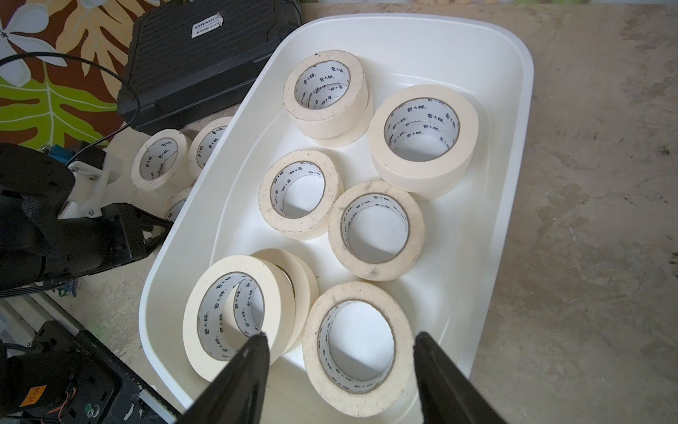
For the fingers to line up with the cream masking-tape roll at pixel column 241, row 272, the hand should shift 10.8 cm to the left.
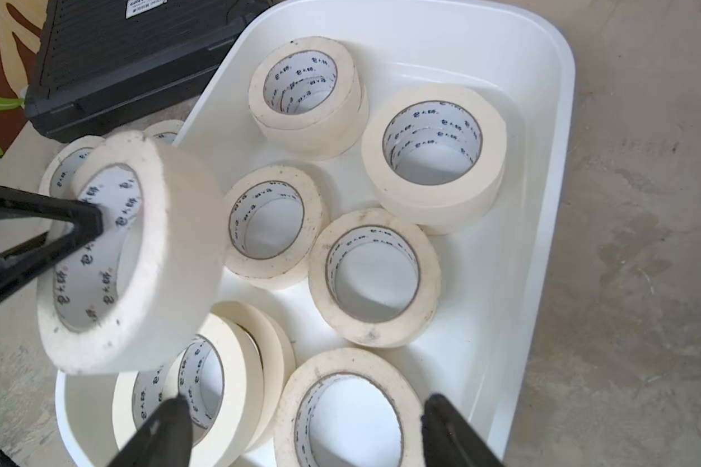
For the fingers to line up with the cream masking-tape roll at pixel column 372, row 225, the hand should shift 6.3 cm to the right.
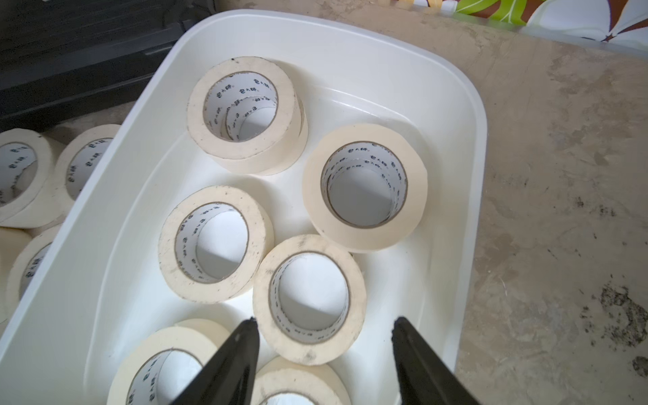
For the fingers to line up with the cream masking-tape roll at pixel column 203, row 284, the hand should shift 12.2 cm to the left.
